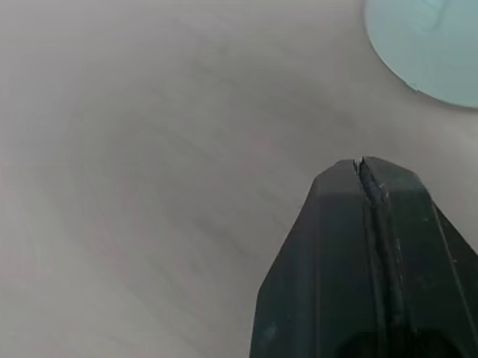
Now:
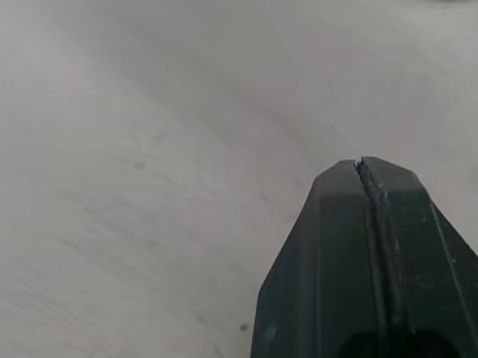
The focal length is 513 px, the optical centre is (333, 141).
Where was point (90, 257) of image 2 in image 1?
[169, 135]
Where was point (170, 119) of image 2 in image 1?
[235, 29]
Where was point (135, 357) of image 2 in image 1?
[207, 210]
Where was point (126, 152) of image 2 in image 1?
[198, 54]
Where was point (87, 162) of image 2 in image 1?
[165, 61]
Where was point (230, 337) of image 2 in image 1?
[284, 200]
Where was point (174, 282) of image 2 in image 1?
[239, 156]
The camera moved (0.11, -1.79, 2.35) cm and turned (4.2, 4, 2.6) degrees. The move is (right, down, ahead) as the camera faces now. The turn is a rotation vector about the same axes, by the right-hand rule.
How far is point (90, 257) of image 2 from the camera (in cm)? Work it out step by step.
Same point in image 1: (169, 135)
Lens distortion: small
With the camera's turn undone = (169, 135) rotated by (-4.2, -4, -2.6) degrees = (129, 181)
Parallax in y = 181 - 257 = -76 px
Pixels from centre = 181 - 141 = 40 px
Depth = (focal length * move down - pixels from centre * move ahead) / parallax = (513 * (-1.79) - 40 * 2.35) / (-76) = (-918.27 - 94) / (-76) = -1012.27 / (-76) = 13.3 cm
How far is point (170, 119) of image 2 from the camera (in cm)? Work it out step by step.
Same point in image 1: (235, 29)
Lens distortion: small
With the camera's turn undone = (235, 29) rotated by (-4.2, -4, -2.6) degrees = (195, 72)
Parallax in y = 72 - 119 = -47 px
Pixels from centre = 72 - 141 = -69 px
Depth = (focal length * move down - pixels from centre * move ahead) / parallax = (513 * (-1.79) - (-69) * 2.35) / (-47) = (-918.27 - (-162.15)) / (-47) = -756.12 / (-47) = 16.1 cm
